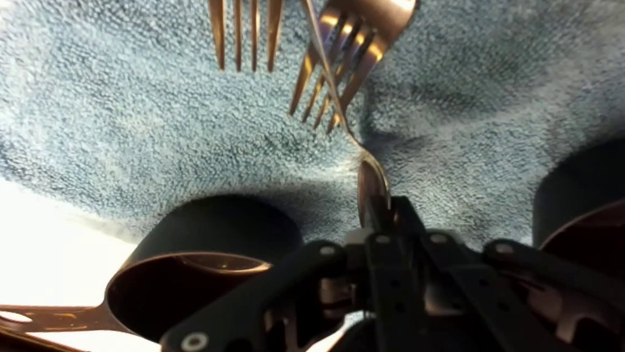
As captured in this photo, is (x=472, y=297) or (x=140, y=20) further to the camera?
(x=140, y=20)

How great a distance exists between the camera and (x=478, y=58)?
15.1cm

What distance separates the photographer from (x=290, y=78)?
0.515ft

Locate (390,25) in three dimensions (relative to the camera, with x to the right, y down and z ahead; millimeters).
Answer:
(27, -53, 140)

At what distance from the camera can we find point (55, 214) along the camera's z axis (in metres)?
0.211

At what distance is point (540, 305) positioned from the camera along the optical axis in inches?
4.42

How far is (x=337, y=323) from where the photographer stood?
0.126m

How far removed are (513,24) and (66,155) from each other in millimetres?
196

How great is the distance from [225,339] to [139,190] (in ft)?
0.436

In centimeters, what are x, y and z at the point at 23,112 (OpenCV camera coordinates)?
(-12.3, -2.7, 17.0)

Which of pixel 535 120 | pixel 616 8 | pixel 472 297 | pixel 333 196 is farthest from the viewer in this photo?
pixel 333 196

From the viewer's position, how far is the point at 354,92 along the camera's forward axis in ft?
0.519

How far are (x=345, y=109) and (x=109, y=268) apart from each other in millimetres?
178

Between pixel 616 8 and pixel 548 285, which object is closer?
pixel 548 285

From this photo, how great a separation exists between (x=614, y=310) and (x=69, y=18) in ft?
0.619

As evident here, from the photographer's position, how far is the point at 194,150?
0.182m

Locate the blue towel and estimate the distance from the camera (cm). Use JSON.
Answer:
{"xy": [130, 127], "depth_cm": 17.4}

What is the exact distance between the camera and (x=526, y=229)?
0.211 m

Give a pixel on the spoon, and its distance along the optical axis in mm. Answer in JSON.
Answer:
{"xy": [369, 177], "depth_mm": 180}

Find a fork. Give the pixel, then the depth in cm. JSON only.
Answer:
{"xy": [373, 8], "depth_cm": 13.7}
